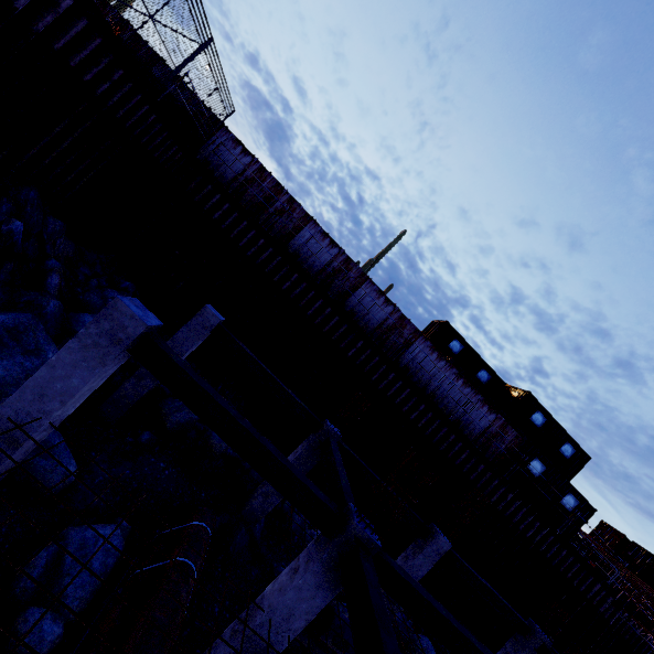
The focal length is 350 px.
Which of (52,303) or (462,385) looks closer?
(52,303)

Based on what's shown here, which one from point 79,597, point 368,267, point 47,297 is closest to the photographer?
point 79,597

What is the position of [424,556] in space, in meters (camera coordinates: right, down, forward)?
(3.09, 7.17, 10.98)

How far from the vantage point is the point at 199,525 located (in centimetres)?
862

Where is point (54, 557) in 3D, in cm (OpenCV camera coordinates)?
(-485, 413, 646)

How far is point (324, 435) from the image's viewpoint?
1058 centimetres

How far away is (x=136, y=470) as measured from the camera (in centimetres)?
950

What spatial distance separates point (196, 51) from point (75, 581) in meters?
13.9

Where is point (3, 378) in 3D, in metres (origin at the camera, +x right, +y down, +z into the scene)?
(-6.77, 1.09, 7.61)

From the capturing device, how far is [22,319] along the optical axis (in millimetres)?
8342

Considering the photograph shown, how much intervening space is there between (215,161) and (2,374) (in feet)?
42.5

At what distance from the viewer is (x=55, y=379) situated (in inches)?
203

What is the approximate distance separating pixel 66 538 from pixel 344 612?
827cm

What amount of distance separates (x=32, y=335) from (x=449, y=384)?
1677cm

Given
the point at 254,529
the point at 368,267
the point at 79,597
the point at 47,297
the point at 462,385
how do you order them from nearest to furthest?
1. the point at 79,597
2. the point at 47,297
3. the point at 254,529
4. the point at 462,385
5. the point at 368,267

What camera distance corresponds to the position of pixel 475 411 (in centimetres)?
1843

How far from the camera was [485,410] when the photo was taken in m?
18.5

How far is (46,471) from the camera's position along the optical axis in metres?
7.30

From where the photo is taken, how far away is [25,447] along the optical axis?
5.35m

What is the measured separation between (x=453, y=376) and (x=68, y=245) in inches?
676

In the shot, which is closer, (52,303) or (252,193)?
(52,303)

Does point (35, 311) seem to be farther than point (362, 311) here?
No

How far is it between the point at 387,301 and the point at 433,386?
505cm
